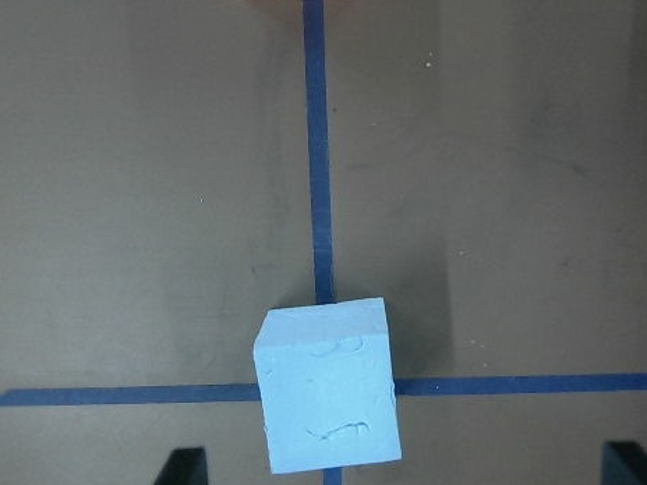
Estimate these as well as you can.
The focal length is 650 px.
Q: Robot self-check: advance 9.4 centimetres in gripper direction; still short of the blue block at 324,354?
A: Yes
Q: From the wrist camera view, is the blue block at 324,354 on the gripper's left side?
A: Yes
